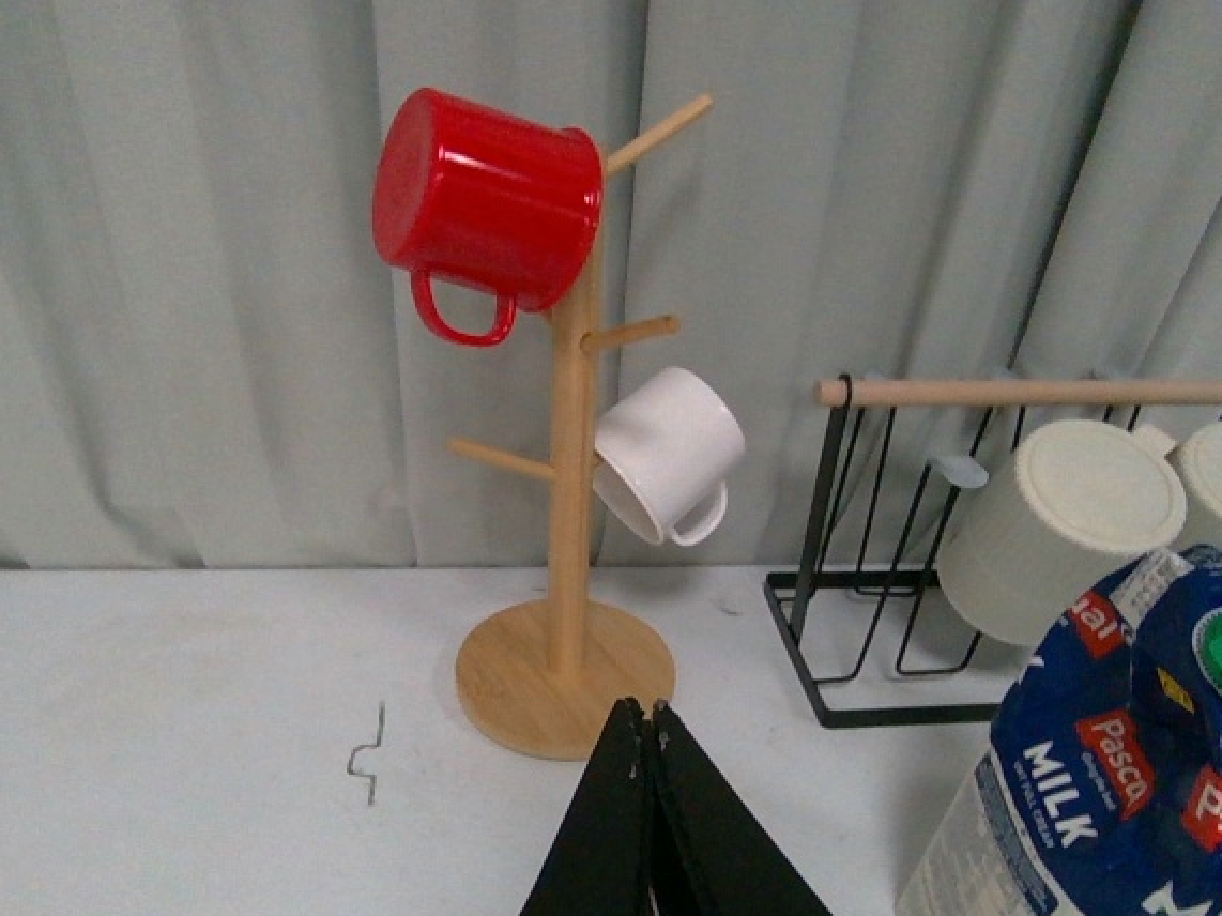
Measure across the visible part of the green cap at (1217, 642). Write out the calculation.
Physical size ~ 2.0 cm
Edges: (1217, 615), (1217, 688)
Size in pixels = 688 - 615 = 73 px
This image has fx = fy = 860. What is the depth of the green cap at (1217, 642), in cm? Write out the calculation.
Depth = focal length * physical size / size in pixels = 860 * 2.0 / 73 = 23.6 cm
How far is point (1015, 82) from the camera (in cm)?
40.4
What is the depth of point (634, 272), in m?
0.443
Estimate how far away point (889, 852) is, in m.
0.404
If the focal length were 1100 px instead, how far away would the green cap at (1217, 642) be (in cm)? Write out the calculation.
Depth = focal length * physical size / size in pixels = 1100 * 2.0 / 73 = 30.1 cm
